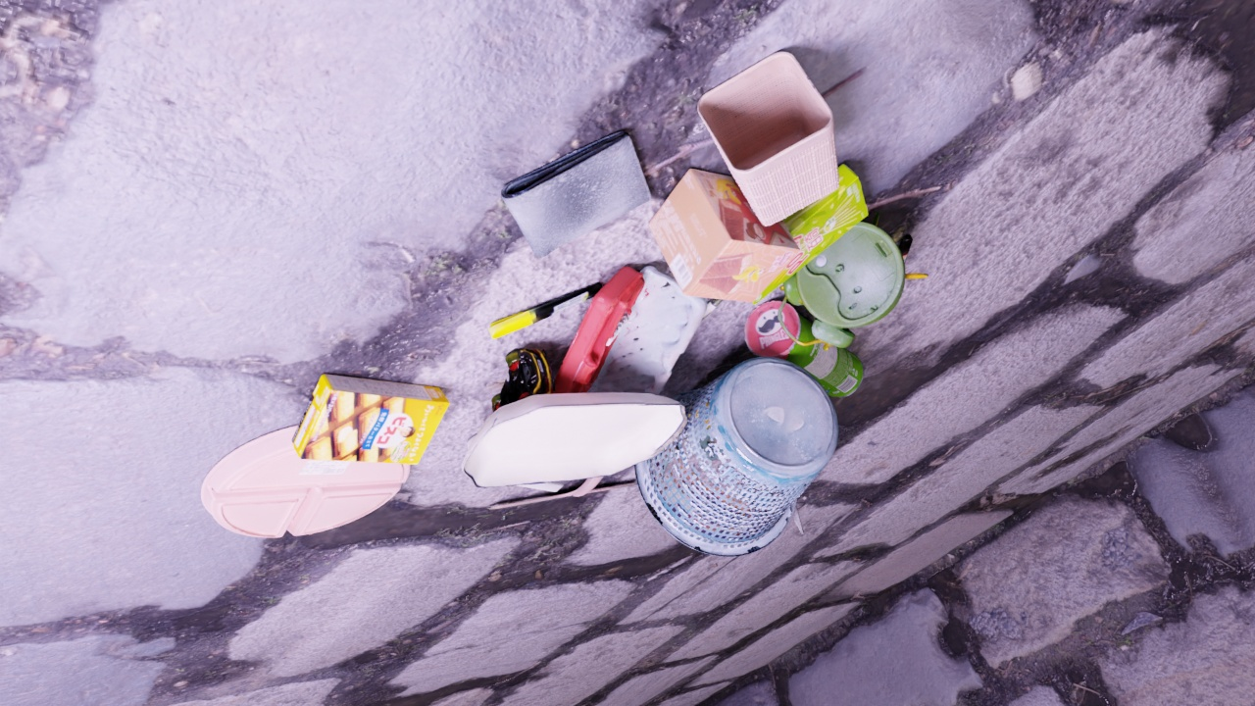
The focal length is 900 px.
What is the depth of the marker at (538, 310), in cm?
91.2
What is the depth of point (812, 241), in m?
0.922
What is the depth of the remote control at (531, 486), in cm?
112.3
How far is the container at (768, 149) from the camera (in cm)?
77.4
